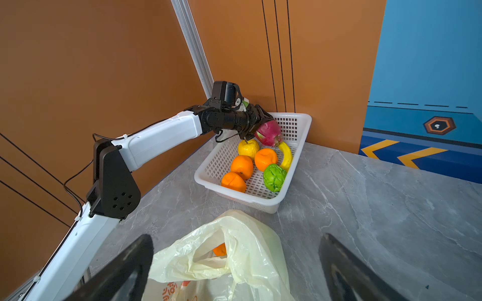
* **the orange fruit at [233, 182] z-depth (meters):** 0.481
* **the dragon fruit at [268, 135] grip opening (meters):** 0.083
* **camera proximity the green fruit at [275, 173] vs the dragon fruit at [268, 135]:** green fruit
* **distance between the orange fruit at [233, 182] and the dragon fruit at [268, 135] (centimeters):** 20.0
